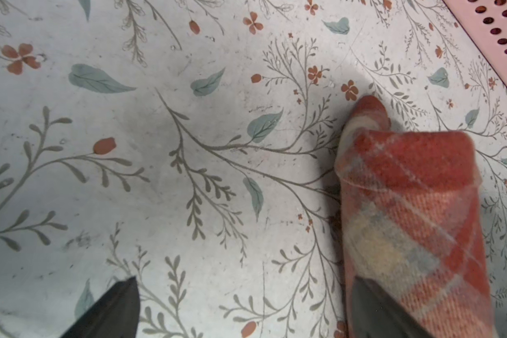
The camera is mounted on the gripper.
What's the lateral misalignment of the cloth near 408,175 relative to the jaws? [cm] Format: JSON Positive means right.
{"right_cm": 9.2}
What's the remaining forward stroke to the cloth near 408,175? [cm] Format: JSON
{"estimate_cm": 6.3}
